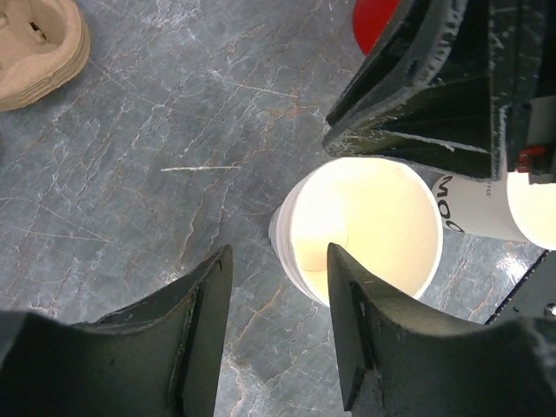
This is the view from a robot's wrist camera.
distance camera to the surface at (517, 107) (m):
0.10
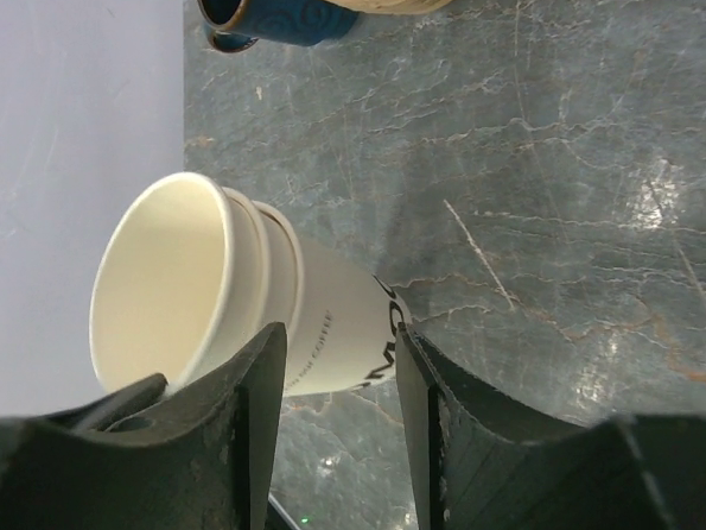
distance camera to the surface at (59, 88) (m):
0.47
